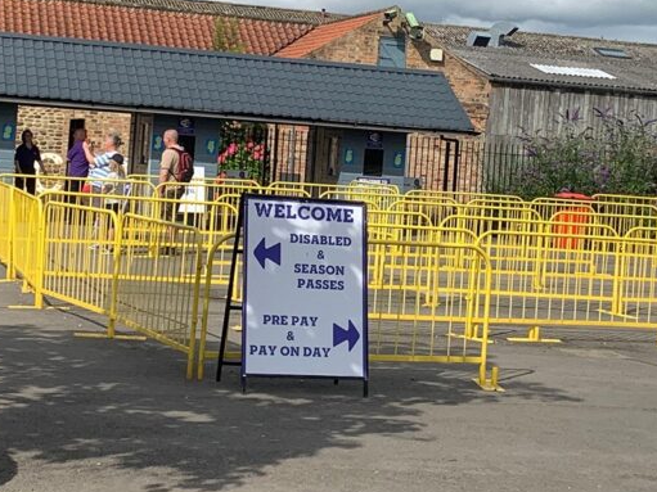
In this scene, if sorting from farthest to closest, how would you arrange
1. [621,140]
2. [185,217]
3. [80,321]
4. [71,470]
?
[621,140] → [185,217] → [80,321] → [71,470]

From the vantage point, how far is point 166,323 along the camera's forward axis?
11332mm

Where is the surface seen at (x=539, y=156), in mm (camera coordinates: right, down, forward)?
(4801, -2047, 31736)

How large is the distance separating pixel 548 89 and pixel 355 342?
2522cm

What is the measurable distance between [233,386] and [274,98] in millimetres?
18856

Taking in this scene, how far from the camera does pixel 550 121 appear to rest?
34.5 meters

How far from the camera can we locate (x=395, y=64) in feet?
133

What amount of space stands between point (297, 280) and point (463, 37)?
136ft

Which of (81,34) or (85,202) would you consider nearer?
(85,202)

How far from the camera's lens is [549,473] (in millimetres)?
7960

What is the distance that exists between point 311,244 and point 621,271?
649 cm

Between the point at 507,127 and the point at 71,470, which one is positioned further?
the point at 507,127

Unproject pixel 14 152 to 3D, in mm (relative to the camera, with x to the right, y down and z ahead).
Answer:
(-5958, -1790, 26783)

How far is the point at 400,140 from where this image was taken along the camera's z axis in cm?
2960

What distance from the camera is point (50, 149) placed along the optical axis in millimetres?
36881

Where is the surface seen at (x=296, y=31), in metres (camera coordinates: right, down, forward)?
(-1.19, -7.89, 51.24)

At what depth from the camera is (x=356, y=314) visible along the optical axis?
10329mm

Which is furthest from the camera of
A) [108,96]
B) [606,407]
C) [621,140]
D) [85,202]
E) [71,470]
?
[621,140]

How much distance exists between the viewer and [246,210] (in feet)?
32.9

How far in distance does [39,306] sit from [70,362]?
3.16m

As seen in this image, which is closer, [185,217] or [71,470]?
[71,470]

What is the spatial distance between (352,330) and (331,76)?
796 inches

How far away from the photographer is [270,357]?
32.9 feet
